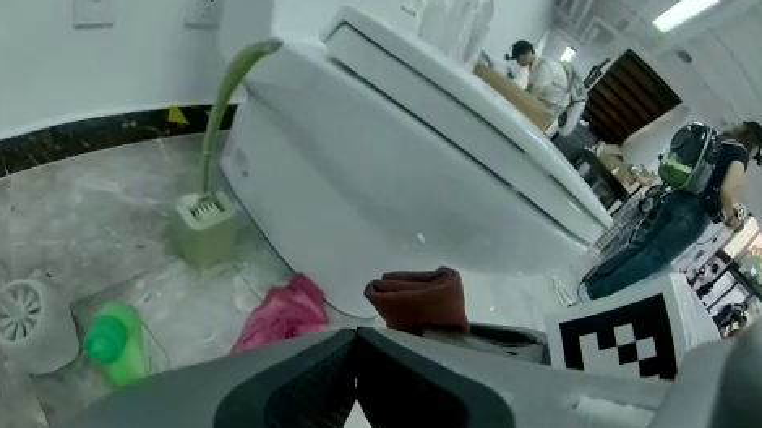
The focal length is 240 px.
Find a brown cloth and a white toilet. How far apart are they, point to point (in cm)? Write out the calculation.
Brown cloth: pixel (412, 302), depth ≈ 18.9 cm
White toilet: pixel (372, 158), depth ≈ 25.7 cm
Gap in the image plane ≈ 13.2 cm
Depth gap = 25.7 - 18.9 = 6.8 cm
Straight-line distance = √(gap in the image plane² + depth gap²) = √(13.2² + 6.8²) = 14.8 cm
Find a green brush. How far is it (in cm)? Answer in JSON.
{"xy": [206, 229], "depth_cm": 35.8}
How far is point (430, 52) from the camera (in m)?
0.200
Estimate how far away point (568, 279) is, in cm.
119.5
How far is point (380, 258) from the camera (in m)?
0.390
